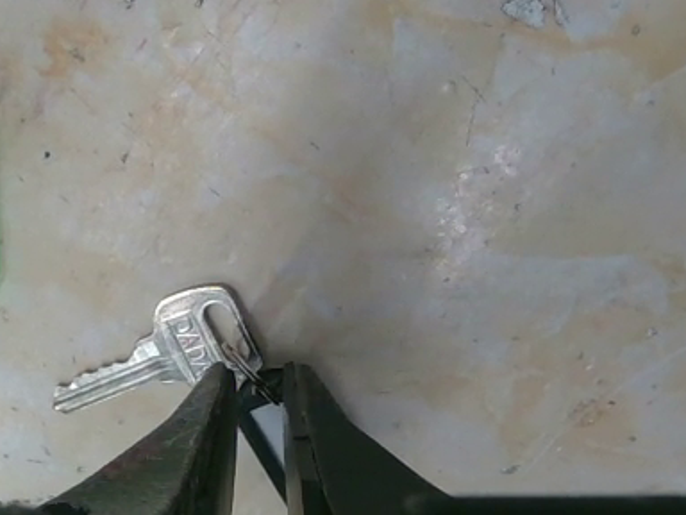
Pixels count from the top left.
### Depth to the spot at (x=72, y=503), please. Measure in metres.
0.074 metres

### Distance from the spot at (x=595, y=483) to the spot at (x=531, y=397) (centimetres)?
2.8 centimetres

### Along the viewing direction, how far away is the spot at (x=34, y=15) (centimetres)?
13.2 centimetres

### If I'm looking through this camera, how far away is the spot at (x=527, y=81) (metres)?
0.136 metres

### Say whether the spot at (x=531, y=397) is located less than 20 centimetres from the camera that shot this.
yes

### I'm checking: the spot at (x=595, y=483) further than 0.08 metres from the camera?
yes

